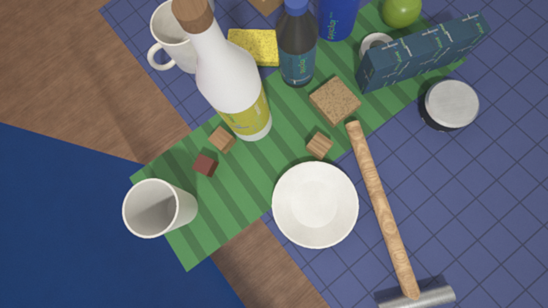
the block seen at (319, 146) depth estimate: 18.3 in
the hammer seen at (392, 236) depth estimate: 17.0 in
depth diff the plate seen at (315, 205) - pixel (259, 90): 4.6 in
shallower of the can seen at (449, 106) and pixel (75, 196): The can seen at (449, 106)
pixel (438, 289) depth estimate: 16.4 in
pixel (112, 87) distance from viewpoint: 54.4 in
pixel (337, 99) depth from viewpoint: 19.1 in
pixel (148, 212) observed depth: 17.4 in
